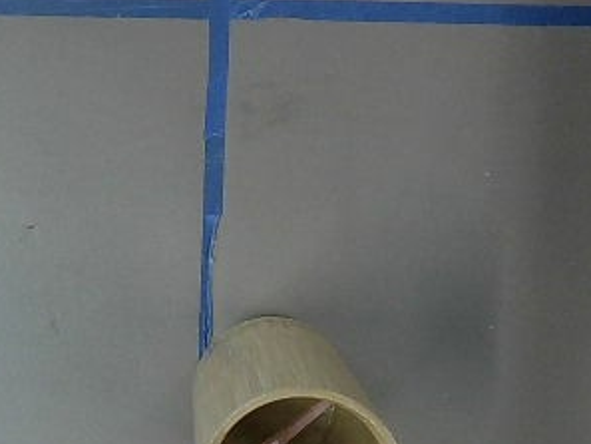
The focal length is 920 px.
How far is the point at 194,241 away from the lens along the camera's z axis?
47.1 centimetres

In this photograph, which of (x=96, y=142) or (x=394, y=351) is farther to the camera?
(x=394, y=351)

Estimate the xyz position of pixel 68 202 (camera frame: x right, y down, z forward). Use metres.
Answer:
(-0.115, -0.010, 0.461)

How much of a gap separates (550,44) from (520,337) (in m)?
0.150

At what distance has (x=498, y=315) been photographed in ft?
1.617

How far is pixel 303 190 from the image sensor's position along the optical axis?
0.474 m

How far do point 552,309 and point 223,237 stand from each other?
0.579 feet

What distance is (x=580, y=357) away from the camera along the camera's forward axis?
0.501 m

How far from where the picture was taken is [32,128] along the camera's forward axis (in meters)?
0.455

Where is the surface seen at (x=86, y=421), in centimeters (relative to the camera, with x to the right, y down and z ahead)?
(-11.1, 10.6, 47.6)

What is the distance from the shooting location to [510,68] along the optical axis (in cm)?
47.8

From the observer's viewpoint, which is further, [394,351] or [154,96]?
[394,351]

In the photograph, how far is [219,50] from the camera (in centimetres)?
46.1

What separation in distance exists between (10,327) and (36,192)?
7.2cm

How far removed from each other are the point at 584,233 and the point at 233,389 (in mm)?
217

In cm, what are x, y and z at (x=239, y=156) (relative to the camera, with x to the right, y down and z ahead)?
(-2.8, -3.3, 46.8)

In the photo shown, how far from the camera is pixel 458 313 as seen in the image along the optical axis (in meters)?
0.490

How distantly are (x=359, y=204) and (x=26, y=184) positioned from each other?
0.557 feet

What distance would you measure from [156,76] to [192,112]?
2.5cm

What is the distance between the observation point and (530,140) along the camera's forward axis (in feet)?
1.585
